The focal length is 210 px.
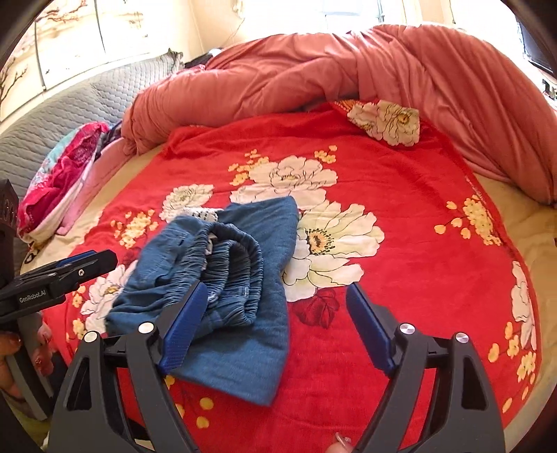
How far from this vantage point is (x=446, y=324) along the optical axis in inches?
5.30

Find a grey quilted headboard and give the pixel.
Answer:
(104,94)

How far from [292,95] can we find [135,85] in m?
1.38

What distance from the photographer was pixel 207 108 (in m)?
0.53

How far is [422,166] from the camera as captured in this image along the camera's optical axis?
292 mm

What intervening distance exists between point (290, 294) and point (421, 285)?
13.6cm

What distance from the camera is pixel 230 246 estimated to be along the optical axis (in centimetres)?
19.1

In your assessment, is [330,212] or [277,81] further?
[277,81]

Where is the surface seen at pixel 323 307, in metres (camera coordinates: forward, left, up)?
(0.183, -0.043, -0.071)

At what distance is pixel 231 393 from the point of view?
0.386ft

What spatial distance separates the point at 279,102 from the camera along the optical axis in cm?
47.7

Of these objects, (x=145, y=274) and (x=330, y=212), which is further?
(x=330, y=212)

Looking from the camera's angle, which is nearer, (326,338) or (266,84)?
(326,338)

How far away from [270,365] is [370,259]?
14.7 centimetres

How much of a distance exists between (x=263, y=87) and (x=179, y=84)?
0.966 feet

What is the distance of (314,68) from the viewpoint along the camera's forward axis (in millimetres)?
397

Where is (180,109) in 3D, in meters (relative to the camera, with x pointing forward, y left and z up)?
(0.554, 0.305, 0.382)

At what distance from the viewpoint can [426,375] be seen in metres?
0.11
